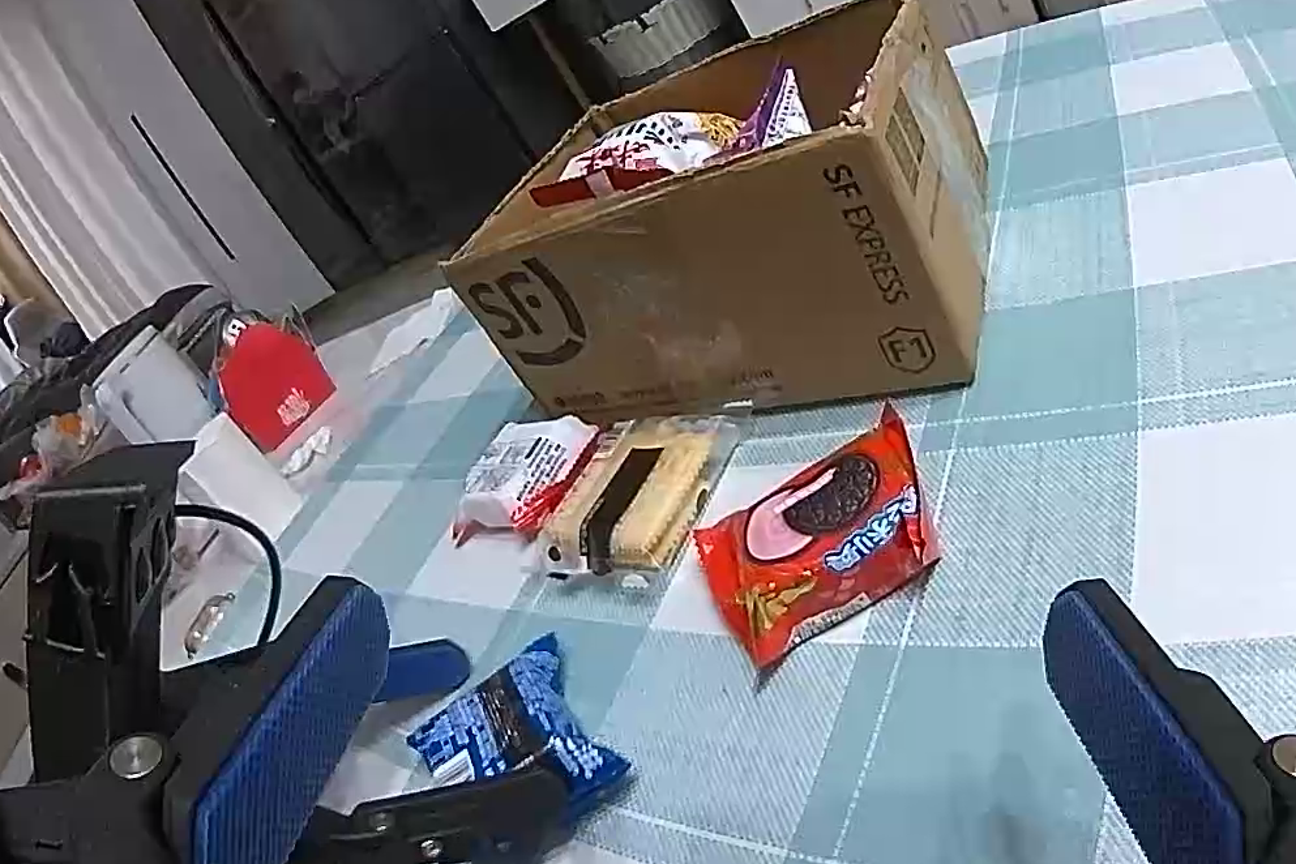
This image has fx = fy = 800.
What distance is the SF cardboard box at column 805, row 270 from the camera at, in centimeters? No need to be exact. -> 26 centimeters
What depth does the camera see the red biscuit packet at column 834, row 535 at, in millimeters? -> 208 millimeters
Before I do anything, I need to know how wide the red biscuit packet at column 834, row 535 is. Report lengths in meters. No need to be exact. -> 0.04 meters
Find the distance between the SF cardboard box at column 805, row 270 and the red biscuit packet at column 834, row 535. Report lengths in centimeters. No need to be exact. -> 9 centimeters
